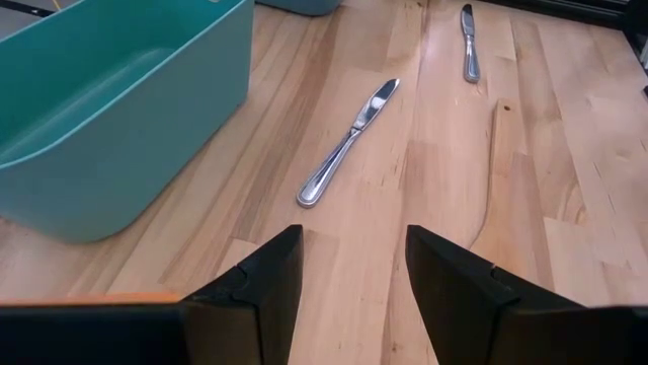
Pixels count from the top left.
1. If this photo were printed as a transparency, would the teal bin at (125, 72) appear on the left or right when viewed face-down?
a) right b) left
a) right
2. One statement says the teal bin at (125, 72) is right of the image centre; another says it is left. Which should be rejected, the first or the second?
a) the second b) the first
b) the first
